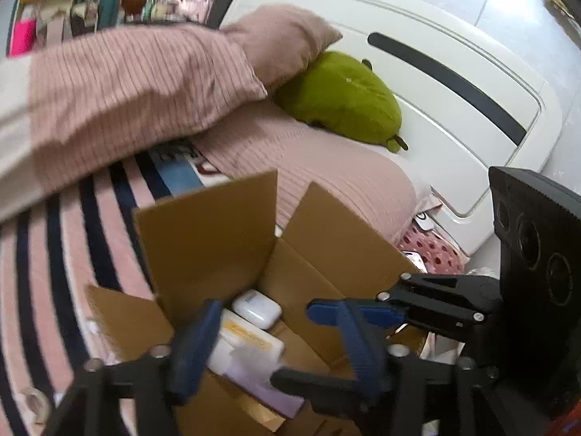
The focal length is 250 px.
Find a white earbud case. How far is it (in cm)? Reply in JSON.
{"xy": [256, 309], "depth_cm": 27.2}
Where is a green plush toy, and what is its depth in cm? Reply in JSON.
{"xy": [340, 95], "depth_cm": 48.2}
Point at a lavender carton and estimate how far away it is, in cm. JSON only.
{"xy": [264, 388], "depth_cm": 20.4}
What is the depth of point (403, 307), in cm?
13.3
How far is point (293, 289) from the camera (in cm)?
26.1
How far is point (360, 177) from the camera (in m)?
0.41
